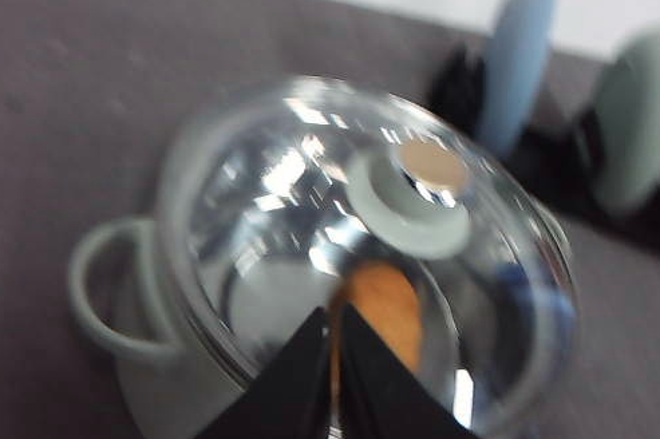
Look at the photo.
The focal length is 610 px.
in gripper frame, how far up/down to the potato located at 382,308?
118 millimetres down

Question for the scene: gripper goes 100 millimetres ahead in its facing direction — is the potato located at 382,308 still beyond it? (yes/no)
Yes

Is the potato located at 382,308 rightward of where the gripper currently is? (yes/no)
Yes

